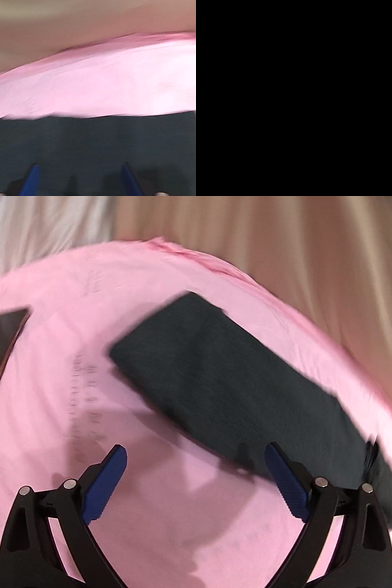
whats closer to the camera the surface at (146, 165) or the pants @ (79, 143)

The surface at (146, 165)

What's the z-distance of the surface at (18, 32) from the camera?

39.6 cm

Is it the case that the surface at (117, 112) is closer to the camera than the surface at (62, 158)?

No

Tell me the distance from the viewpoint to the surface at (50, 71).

52.0 cm

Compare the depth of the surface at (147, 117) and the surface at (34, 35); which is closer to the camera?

The surface at (147, 117)

